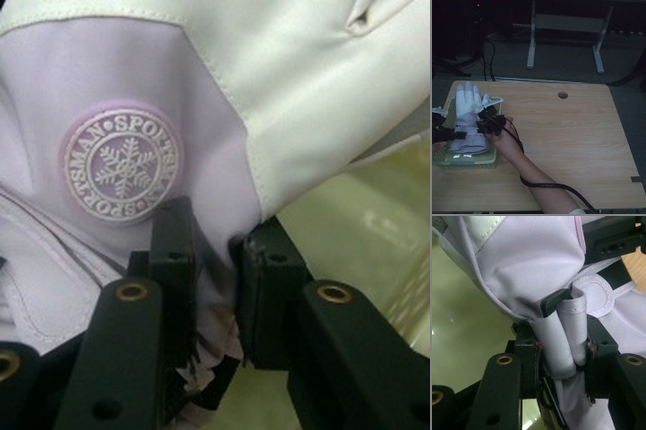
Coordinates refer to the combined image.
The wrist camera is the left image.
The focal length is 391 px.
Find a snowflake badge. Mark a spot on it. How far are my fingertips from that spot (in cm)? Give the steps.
Where the fingertips would meet: at (202, 237), depth: about 11.2 cm
Snowflake badge: at (124, 165), depth: about 8.9 cm
Ahead = object depth - fingertip depth = 8.9 - 11.2 = -2.3 cm
Right of the fingertips: about -2.0 cm
Down from the fingertips: about -1.8 cm
Total distance = sqrt(ahead^2 + right^2 + down^2) = sqrt((-2.3)^2 + (-2.0)^2 + (-1.8)^2) = 3.5 cm
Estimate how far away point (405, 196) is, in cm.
22.7
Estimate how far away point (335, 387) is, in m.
0.06
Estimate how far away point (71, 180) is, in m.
0.09
